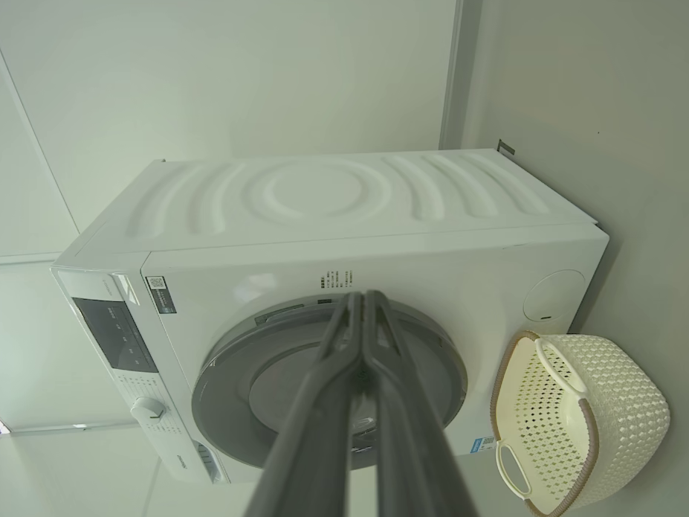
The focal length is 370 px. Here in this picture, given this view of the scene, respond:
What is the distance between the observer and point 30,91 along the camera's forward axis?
91.2 cm

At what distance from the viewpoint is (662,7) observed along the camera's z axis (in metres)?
0.432

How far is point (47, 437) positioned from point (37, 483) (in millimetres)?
192

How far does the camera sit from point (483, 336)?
60.1 centimetres

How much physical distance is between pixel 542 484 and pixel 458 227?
0.469 meters

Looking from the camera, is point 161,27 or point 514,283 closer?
point 514,283

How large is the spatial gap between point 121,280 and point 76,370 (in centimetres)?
118.0

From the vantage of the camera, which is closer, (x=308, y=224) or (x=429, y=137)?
(x=308, y=224)

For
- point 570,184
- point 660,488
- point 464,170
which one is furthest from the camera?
point 464,170

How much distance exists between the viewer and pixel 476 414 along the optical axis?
73.4 cm

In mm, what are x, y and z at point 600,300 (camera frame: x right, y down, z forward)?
(422, 69, 575)

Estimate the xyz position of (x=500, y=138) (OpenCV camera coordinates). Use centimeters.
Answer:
(39.2, -30.2, 89.4)

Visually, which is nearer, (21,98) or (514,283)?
(514,283)

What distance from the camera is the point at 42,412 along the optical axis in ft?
4.779

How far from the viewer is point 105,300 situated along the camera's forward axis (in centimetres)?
49.5

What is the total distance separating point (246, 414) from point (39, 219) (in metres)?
0.913

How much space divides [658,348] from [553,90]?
49.5cm

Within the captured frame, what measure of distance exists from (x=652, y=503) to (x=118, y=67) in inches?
53.34

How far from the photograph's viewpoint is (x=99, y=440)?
4.792 ft

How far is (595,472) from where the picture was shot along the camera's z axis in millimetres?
445

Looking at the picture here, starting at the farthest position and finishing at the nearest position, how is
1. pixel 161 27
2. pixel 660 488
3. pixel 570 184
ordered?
pixel 161 27 → pixel 570 184 → pixel 660 488

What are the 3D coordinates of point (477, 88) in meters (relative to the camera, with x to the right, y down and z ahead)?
(0.379, -0.487, 1.013)

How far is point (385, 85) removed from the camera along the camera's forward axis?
964 millimetres
